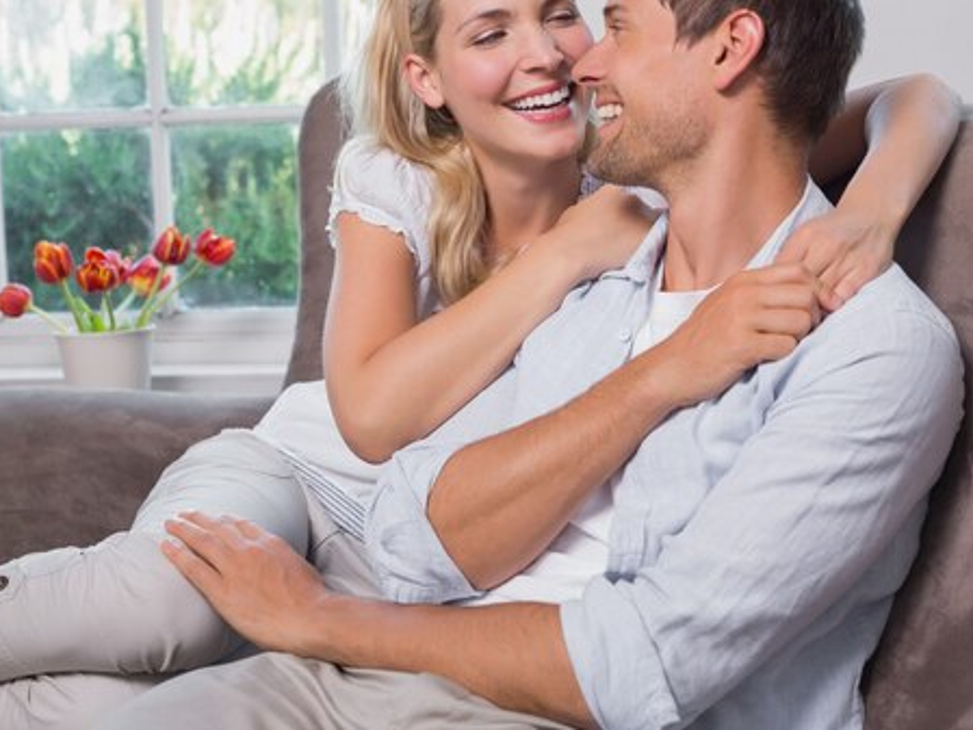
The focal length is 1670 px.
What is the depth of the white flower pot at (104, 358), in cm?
320.5
